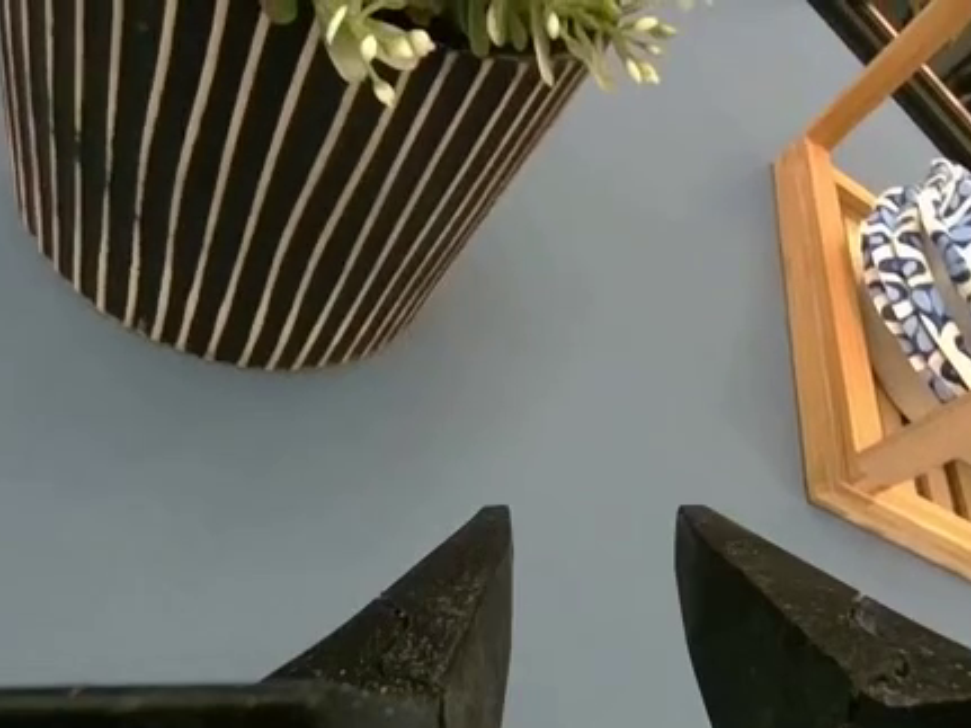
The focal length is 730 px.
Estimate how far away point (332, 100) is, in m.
0.135
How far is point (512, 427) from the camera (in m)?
0.250
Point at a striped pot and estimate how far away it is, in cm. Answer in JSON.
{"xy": [253, 183], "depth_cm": 15.2}
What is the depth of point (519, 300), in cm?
28.2
